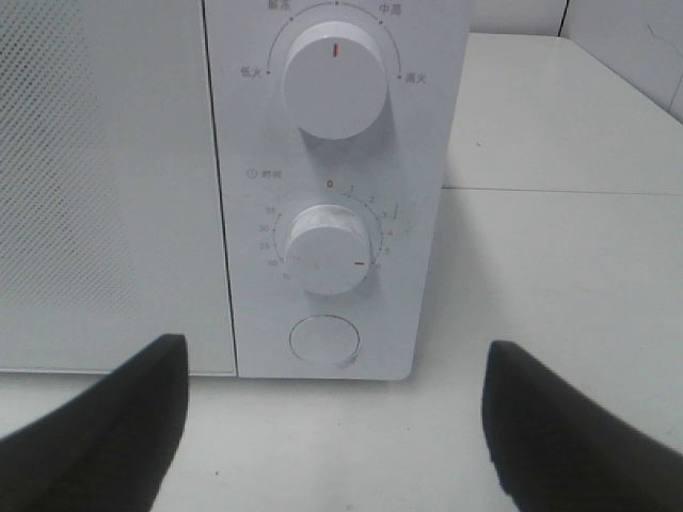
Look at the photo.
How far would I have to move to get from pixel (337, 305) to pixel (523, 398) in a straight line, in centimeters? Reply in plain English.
About 16.0 cm.
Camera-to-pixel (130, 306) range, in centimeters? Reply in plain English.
That's 25.9 cm.
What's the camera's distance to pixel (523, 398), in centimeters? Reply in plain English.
I'd estimate 10.3 cm.
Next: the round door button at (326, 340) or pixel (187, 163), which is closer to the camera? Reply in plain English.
Should be pixel (187, 163).
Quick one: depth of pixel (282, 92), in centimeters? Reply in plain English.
Its depth is about 18.5 cm.
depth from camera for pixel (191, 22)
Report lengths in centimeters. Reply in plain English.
Pixel (191, 22) sits about 18.8 cm away.
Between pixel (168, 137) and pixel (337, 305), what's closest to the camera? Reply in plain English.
Closer: pixel (168, 137)
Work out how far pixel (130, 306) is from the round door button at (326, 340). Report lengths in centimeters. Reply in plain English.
Looks like 9.7 cm.
